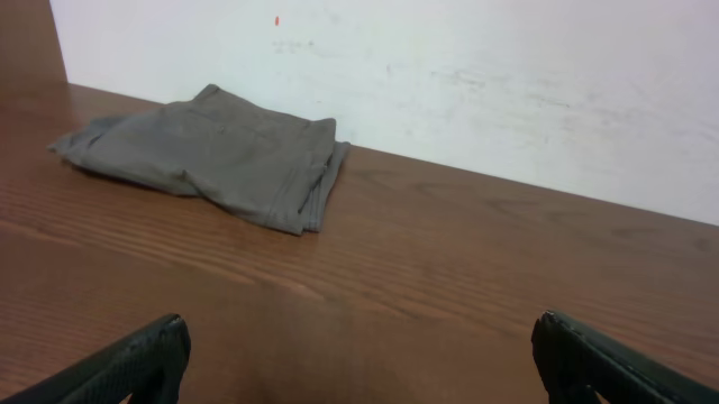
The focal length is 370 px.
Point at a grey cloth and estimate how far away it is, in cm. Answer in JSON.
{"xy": [214, 147], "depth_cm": 43.0}
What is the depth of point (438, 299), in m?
0.346
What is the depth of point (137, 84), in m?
0.567
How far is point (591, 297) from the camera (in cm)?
39.7
